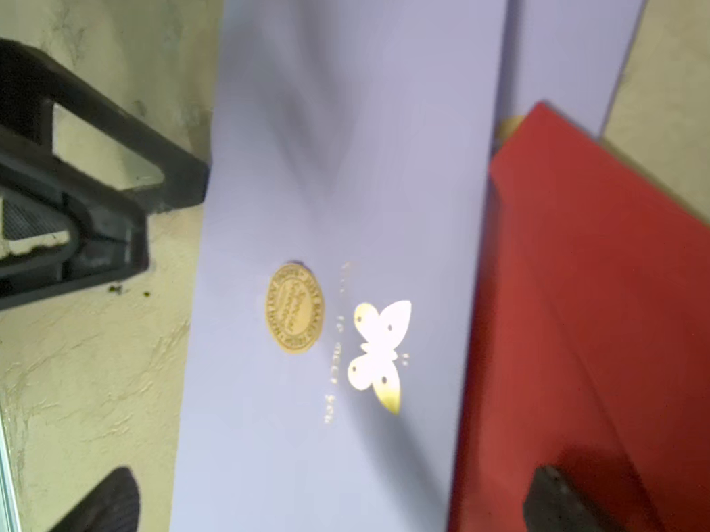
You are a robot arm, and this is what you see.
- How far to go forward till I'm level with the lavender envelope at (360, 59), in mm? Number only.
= 78
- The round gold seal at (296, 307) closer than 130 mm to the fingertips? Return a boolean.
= true
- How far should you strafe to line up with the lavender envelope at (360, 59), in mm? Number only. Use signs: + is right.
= 7
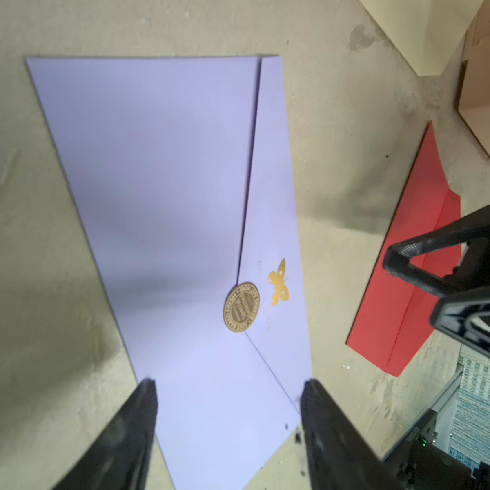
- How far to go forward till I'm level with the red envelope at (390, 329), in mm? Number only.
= 153
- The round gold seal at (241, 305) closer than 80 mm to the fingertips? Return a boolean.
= true
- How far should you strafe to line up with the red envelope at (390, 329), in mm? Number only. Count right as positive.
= 166
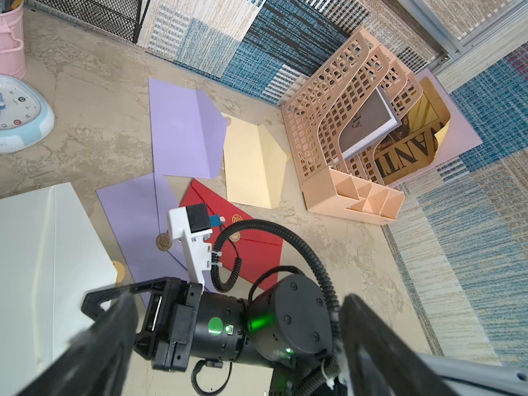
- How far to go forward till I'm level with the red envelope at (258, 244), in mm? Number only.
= 299
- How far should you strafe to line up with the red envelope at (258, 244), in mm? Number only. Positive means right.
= 30
